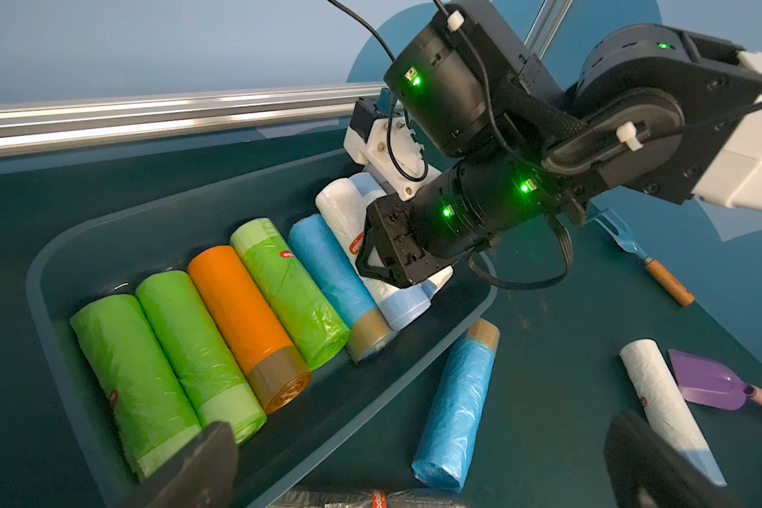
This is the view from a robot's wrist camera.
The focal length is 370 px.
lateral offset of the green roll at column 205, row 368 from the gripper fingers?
6.2 inches left
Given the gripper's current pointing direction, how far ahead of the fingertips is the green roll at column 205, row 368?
Approximately 5.4 inches
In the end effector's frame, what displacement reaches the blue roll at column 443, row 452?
0.9 inches right / 8.1 inches down / 4.8 inches forward
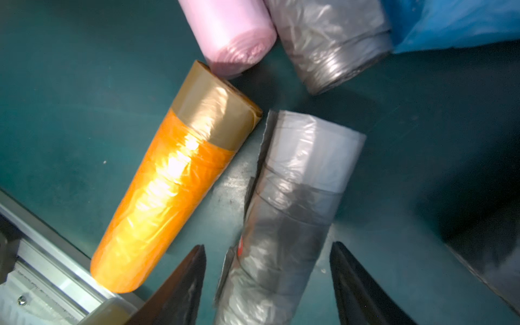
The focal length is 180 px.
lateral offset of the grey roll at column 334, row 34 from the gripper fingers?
1.0 inches right
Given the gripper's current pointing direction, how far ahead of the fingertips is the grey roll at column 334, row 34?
Approximately 1.1 inches
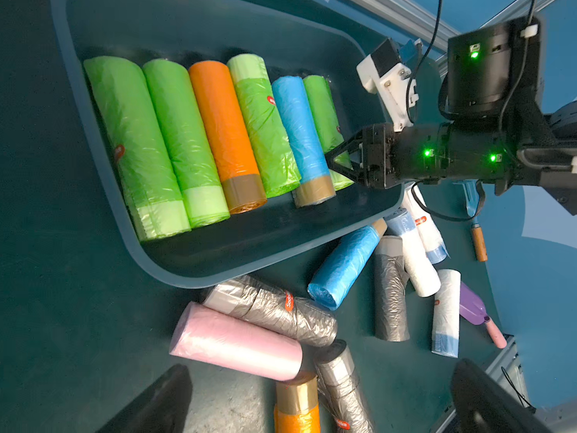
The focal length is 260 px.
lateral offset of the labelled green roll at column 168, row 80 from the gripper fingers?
5.6 inches left
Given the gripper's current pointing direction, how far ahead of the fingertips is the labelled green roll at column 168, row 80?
Approximately 8.2 inches
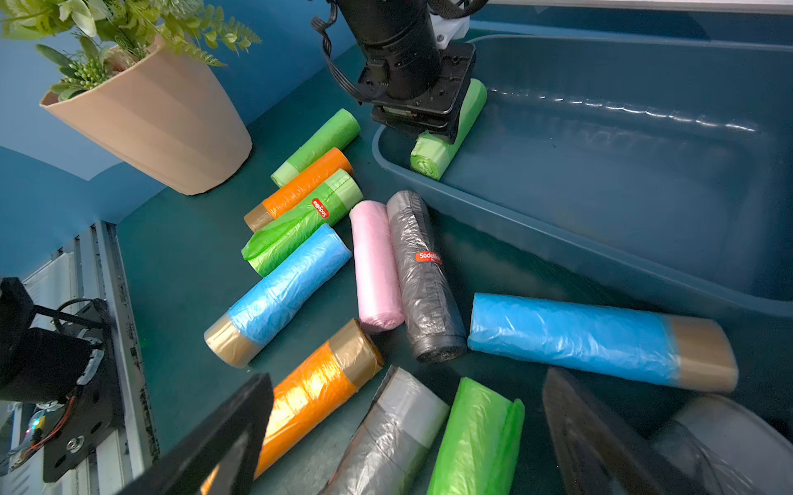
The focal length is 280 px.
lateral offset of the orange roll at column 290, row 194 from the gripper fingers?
5.7 inches left
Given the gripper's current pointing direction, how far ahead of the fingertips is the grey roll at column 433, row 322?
Approximately 4.1 inches
